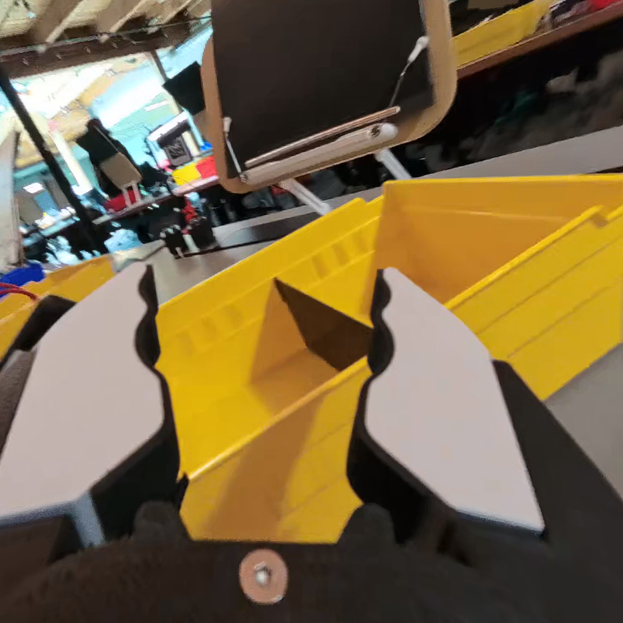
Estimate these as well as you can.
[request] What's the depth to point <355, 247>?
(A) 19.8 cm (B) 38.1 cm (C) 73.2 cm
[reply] B
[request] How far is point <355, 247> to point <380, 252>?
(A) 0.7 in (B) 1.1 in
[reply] B
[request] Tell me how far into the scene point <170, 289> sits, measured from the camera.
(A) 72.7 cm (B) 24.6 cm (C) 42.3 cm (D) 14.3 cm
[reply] A
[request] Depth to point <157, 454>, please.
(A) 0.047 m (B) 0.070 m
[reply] B
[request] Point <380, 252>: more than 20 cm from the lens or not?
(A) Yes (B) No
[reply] A
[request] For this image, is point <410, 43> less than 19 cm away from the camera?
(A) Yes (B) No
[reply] B
